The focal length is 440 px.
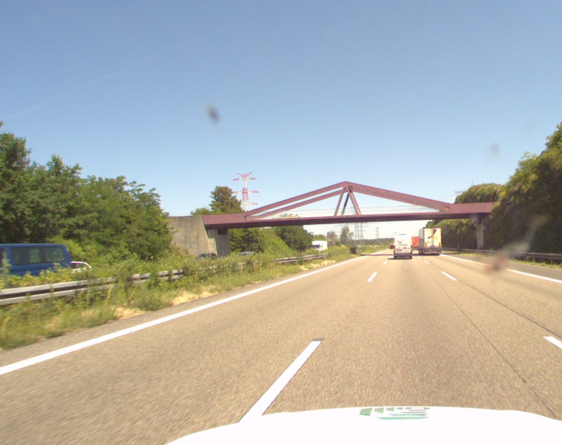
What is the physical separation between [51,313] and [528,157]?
46447 millimetres

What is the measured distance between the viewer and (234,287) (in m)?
17.4

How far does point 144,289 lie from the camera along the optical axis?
545 inches

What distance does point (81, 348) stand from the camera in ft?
25.4

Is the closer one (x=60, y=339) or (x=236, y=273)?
(x=60, y=339)

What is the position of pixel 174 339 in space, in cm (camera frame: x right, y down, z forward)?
(-169, 199, 809)

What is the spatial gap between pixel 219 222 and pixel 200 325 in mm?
63471

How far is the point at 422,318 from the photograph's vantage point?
8462 millimetres

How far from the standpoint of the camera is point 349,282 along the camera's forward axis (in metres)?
18.4

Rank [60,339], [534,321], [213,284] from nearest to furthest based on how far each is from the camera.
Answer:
[534,321] → [60,339] → [213,284]

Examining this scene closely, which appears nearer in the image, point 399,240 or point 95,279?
point 95,279

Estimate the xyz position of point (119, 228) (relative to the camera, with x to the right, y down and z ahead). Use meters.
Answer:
(-16.44, 0.80, 52.94)

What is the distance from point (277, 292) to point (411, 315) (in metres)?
6.93

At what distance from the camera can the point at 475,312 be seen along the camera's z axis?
29.1 ft

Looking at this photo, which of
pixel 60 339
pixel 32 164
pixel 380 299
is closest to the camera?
pixel 60 339

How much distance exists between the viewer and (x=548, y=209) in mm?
33945

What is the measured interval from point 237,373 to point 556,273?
18.2m

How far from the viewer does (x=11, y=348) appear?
8195mm

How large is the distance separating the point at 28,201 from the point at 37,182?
17.9 feet

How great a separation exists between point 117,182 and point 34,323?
53923 mm

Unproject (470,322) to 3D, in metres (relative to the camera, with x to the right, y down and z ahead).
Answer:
(3.63, 1.89, 7.70)

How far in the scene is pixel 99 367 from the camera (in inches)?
253

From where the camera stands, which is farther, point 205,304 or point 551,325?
point 205,304
